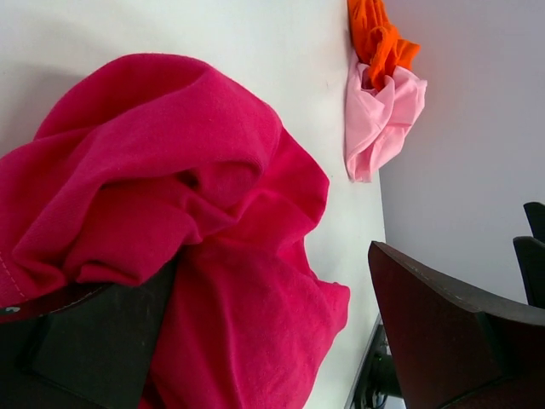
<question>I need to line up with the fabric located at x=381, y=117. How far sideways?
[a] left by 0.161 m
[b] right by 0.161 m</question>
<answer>b</answer>
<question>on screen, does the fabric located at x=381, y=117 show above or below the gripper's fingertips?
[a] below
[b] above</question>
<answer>b</answer>
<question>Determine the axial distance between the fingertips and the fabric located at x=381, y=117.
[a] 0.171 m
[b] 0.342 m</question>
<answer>b</answer>
